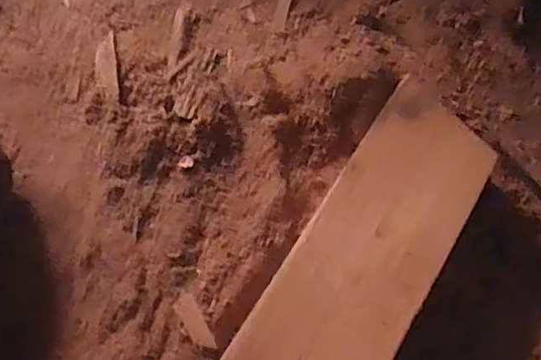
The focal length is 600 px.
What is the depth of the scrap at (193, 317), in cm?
55.4
